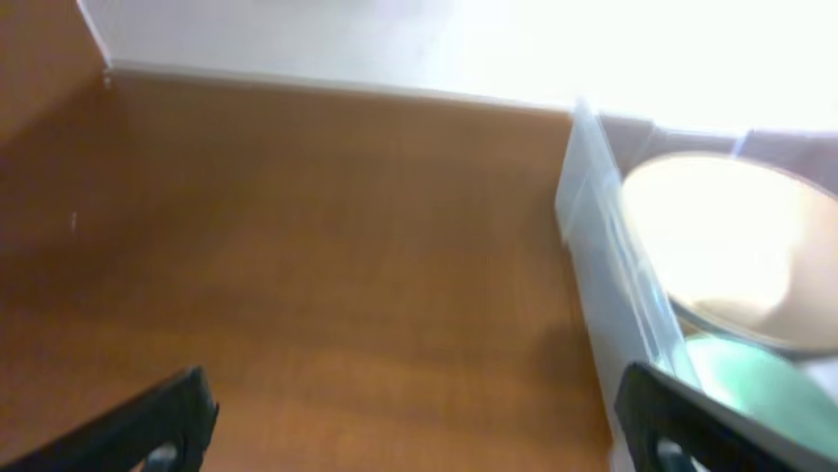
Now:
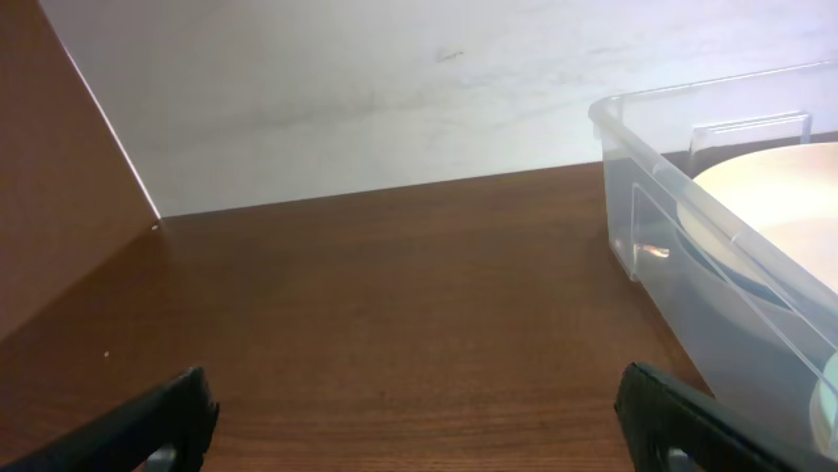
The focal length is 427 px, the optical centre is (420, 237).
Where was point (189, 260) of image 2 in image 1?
[150, 131]
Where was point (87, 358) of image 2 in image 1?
[51, 222]
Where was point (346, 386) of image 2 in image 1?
[309, 293]
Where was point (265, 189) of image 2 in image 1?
[233, 63]
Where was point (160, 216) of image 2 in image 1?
[109, 61]
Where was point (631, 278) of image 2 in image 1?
[563, 240]
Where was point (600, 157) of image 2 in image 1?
[569, 109]
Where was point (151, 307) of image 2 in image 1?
[114, 178]
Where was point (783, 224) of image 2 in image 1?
[690, 222]
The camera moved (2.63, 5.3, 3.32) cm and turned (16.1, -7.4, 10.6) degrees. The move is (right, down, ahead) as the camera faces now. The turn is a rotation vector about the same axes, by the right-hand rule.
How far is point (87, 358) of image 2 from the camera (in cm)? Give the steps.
Match in image 1: (51, 222)
Lens distortion: small
Without the rotation = (51, 222) rotated by (-16.1, 7.4, -10.6) degrees = (137, 400)
Shift in x = 137 - 87 = 50 px
Pixels from centre = 137 - 420 = -283 px
Depth = (focal length · move right - pixels from centre · move ahead) / shift = (427 · 2.63 - (-283) · 3.32) / 50 = (1123.01 - (-939.56)) / 50 = 2062.57 / 50 = 41.3 cm
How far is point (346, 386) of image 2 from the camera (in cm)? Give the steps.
Match in image 1: (309, 293)
Lens distortion: small
Without the rotation = (309, 293) rotated by (-16.1, 7.4, -10.6) degrees = (384, 436)
Shift in y = 436 - 386 = 50 px
Pixels from centre = 436 - 237 = 199 px
Depth = (focal length · move down - pixels from centre · move ahead) / shift = (427 · 5.3 - 199 · 3.32) / 50 = (2263.1 - 660.68) / 50 = 1602.42 / 50 = 32.0 cm
